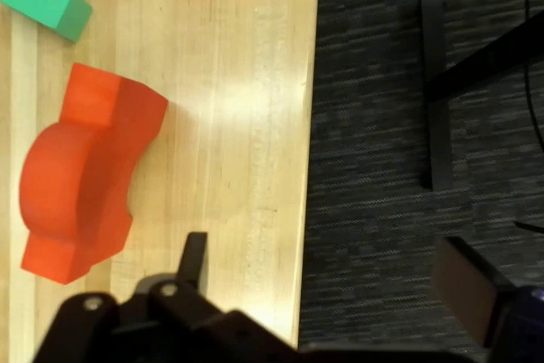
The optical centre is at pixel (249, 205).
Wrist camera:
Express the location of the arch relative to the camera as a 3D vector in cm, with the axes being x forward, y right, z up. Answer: (27.5, -10.3, 6.9)
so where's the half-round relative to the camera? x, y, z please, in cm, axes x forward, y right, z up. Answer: (27.8, -13.1, 1.7)
